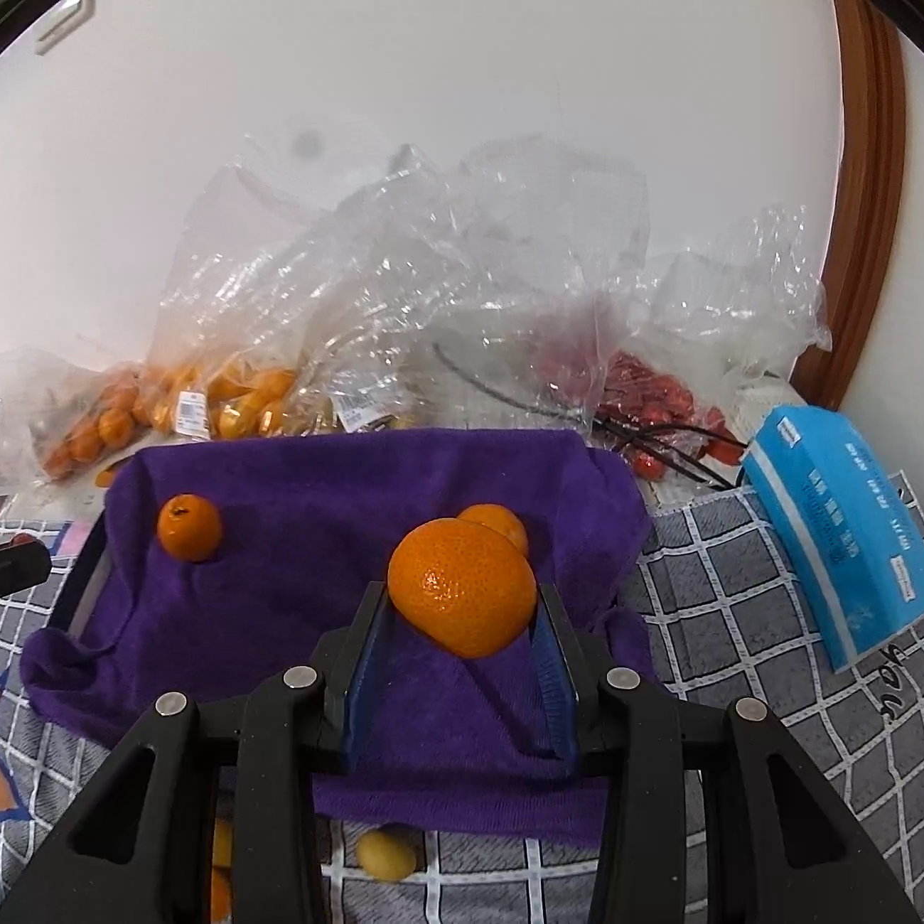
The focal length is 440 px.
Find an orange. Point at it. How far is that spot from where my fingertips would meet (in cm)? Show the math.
Where the fingertips would meet: pixel (465, 605), depth ~ 12.9 cm
Orange: pixel (462, 595), depth ~ 10.4 cm
Forward = object depth - fingertip depth = 10.4 - 12.9 = -2.5 cm
Right of the fingertips ~ -0.1 cm
Down from the fingertips ~ -1.0 cm
Total distance = sqrt(forward**2 + right**2 + down**2) = sqrt((-2.5)**2 + (-0.1)**2 + (-1.0)**2) = 2.7 cm
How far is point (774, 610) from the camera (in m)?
0.19
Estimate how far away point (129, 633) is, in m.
0.20
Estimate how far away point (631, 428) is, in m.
0.28
